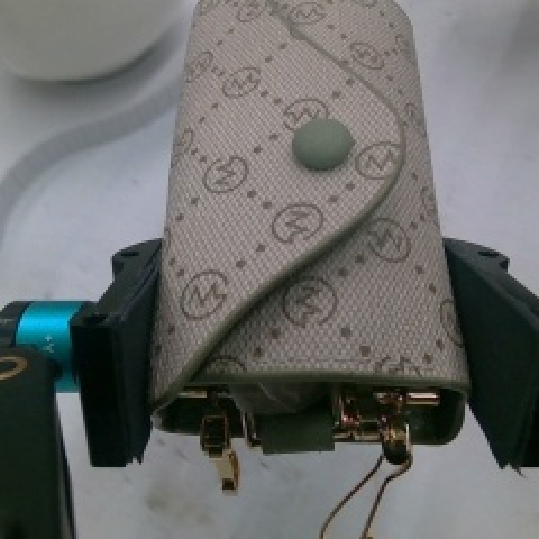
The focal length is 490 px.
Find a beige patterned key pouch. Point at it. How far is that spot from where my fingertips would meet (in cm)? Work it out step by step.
Where the fingertips would meet: at (302, 301), depth: about 11.4 cm
Beige patterned key pouch: at (304, 322), depth: about 7.7 cm
Ahead = object depth - fingertip depth = 7.7 - 11.4 = -3.7 cm
Right of the fingertips: about -0.3 cm
Down from the fingertips: about 0.1 cm
Distance = sqrt(ahead^2 + right^2 + down^2) = sqrt((-3.7)^2 + (-0.3)^2 + 0.1^2) = 3.7 cm
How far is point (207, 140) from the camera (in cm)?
8.5
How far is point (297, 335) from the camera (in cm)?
7.6
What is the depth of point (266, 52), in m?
0.09
